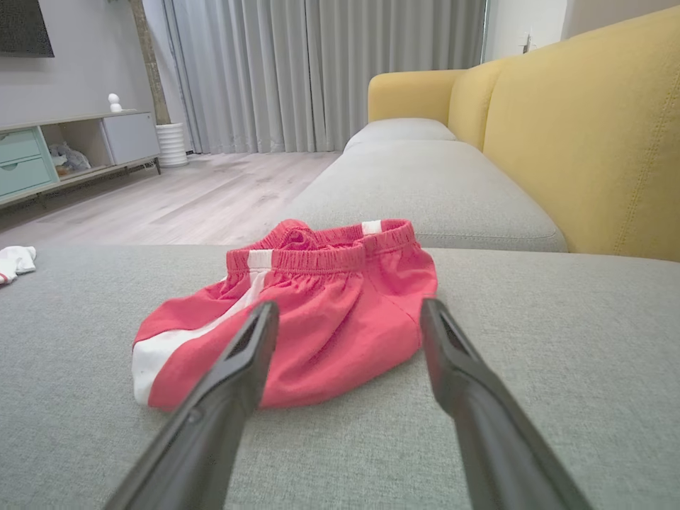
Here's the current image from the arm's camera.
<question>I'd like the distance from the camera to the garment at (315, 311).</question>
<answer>217 mm</answer>
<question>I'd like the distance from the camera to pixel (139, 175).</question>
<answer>2958 mm</answer>
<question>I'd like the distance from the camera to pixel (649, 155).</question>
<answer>484 mm</answer>
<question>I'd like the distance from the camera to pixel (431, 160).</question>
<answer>1028 mm</answer>
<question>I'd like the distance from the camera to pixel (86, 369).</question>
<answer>255 mm</answer>
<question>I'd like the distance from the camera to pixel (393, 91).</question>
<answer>2657 mm</answer>
